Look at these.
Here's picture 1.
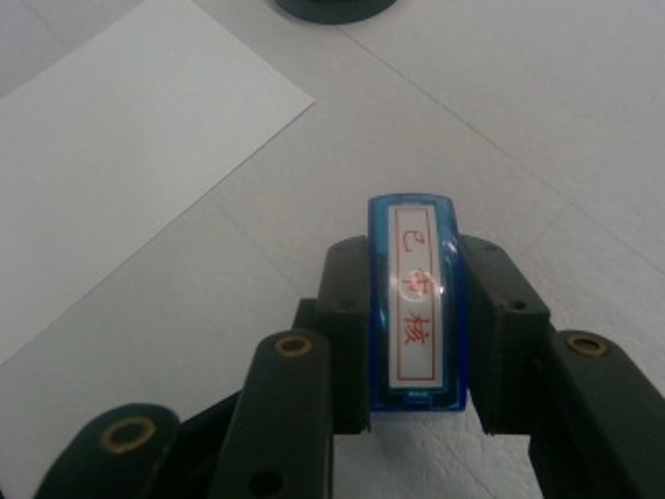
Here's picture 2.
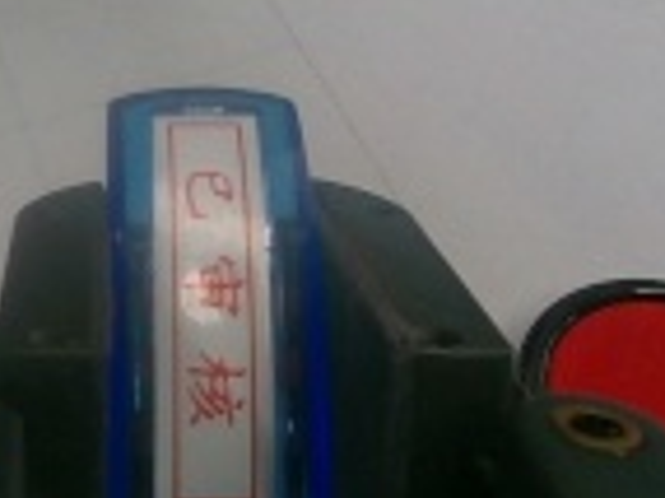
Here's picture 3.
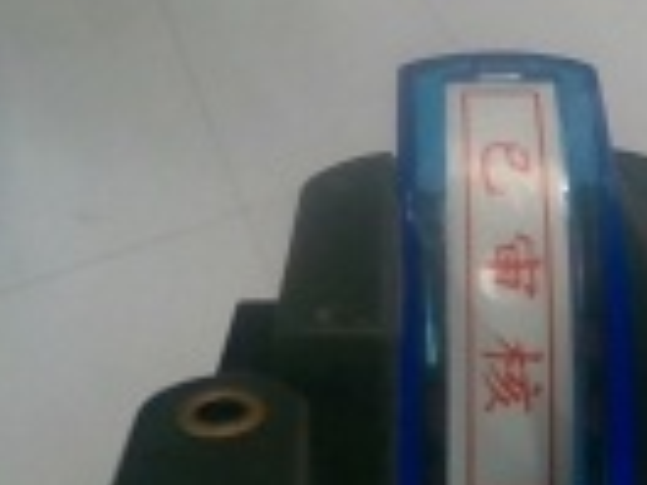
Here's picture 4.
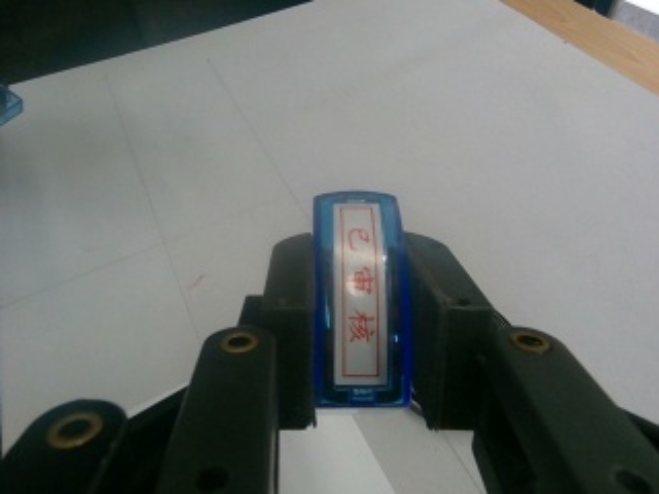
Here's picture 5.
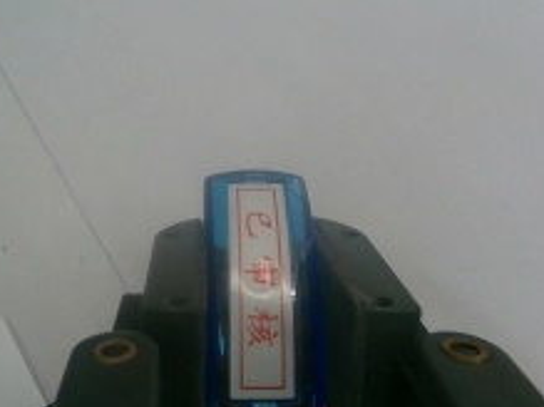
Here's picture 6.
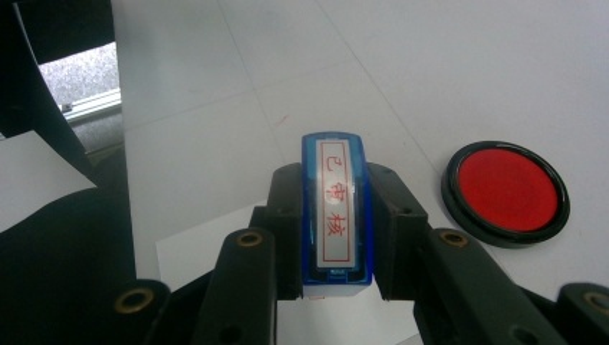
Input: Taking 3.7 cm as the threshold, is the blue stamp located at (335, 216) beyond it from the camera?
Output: yes
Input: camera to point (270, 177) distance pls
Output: 21.3 cm
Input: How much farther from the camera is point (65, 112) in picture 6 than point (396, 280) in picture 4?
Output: 112.3 cm
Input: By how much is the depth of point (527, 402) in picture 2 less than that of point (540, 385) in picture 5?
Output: 7.7 cm
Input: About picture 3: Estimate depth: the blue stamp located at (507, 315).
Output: 9.1 cm
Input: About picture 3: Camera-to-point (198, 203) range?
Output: 34.8 cm
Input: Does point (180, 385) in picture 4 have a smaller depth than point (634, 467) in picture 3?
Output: no
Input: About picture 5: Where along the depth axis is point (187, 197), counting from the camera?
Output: 17.7 cm
